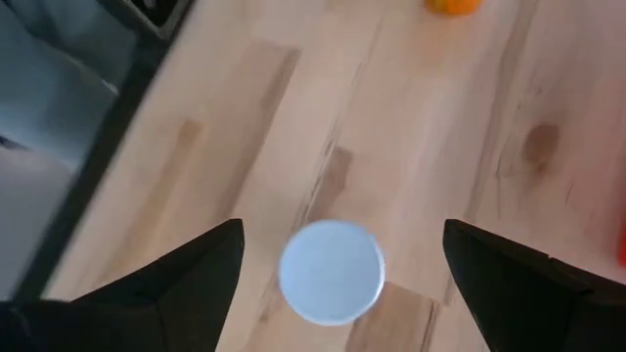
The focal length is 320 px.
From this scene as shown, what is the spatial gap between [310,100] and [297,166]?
0.146 feet

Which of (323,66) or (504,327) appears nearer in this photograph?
(504,327)

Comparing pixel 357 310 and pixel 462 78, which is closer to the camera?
pixel 357 310

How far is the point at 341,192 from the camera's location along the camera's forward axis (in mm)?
187

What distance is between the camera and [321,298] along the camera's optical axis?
0.106m

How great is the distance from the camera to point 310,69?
208 millimetres

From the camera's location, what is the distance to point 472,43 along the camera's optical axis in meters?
0.199

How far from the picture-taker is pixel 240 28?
22.3cm

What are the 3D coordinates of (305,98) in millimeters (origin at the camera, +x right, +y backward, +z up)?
(-9, -204, 50)

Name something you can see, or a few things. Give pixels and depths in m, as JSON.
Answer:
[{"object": "white-capped pill bottle", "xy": [331, 271], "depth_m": 0.108}]

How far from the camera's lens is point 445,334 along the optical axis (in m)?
0.163

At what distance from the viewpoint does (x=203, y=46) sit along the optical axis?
223mm

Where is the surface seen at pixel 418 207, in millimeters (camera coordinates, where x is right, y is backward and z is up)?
(56, -180, -18)

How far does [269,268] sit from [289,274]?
0.078 m

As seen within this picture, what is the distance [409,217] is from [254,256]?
0.091 metres

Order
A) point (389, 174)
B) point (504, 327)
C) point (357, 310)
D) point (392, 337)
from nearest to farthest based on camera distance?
point (504, 327), point (357, 310), point (392, 337), point (389, 174)

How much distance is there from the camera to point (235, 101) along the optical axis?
0.689 feet

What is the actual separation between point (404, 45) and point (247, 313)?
0.189m
